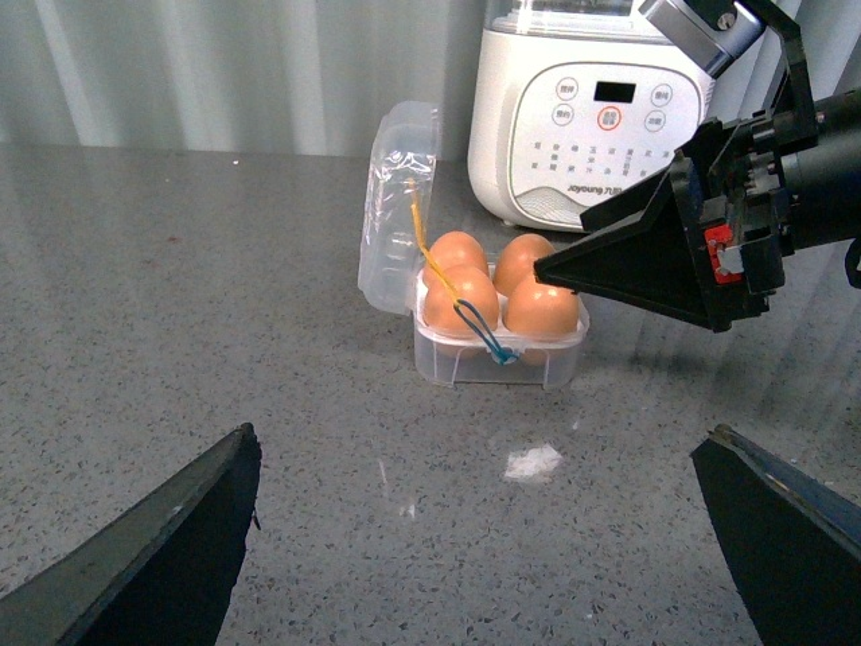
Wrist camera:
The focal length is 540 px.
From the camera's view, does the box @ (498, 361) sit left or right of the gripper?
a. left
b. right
b
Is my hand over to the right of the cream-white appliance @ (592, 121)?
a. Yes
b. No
b
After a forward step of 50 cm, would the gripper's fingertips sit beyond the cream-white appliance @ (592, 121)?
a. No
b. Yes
b
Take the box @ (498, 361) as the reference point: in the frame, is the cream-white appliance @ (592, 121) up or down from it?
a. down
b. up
b
